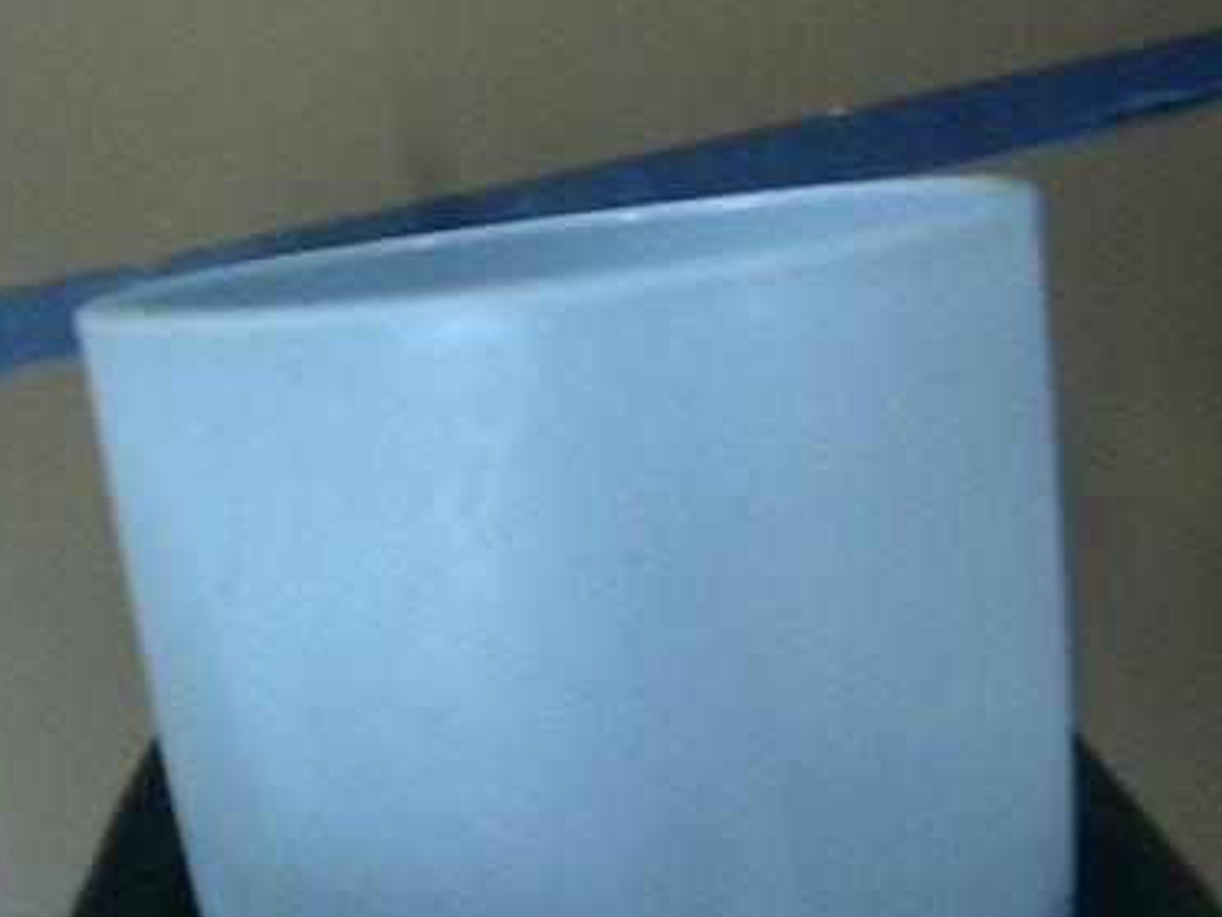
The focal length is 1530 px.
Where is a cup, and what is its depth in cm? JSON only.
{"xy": [599, 560], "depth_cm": 9.7}
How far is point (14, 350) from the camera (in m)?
0.187
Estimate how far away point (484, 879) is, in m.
0.103
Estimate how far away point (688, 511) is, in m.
0.097
